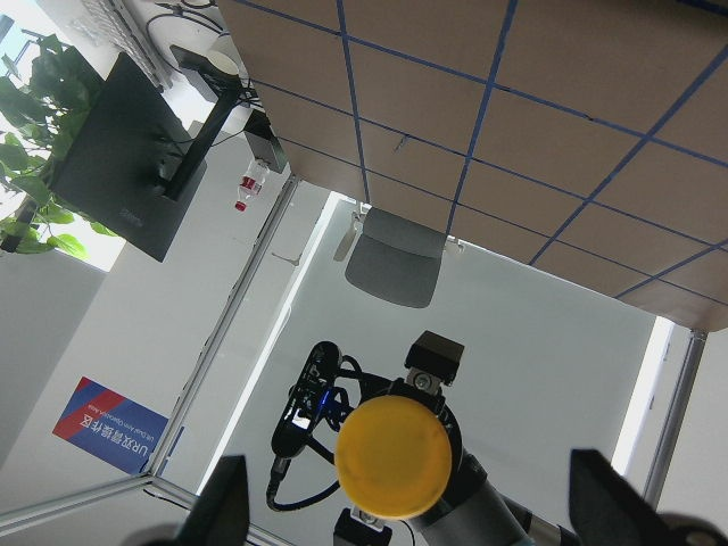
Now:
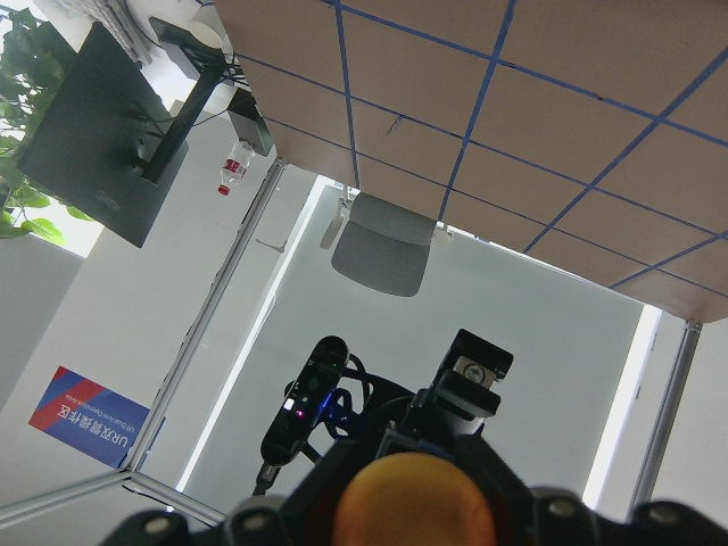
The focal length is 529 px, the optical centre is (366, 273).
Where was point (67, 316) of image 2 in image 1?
[90, 328]
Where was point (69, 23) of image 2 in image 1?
[96, 51]
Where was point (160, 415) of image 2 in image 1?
[179, 424]
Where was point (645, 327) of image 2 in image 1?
[658, 338]
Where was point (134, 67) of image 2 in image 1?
[156, 92]
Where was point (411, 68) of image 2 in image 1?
[413, 92]
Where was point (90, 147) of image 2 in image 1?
[115, 168]
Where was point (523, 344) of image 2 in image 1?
[536, 354]
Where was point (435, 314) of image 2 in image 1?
[447, 325]
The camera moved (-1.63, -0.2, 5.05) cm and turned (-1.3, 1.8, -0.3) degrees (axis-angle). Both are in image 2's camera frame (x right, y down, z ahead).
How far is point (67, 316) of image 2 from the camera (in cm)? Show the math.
Match in image 1: (90, 328)
Lens distortion: small
Corrected for the turn = (90, 328) rotated by (1.3, -1.8, 0.3) degrees = (69, 315)
Disparity in x = 69 - 67 = 2 px, too small to triangulate
Depth by eye: about 262.1 cm
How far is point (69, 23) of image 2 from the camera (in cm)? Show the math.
Match in image 1: (96, 51)
Lens distortion: small
Corrected for the turn = (96, 51) rotated by (1.3, -1.8, 0.3) degrees = (73, 31)
Disparity in y = 31 - 23 = 8 px, too small to triangulate
Depth by eye: about 136.9 cm
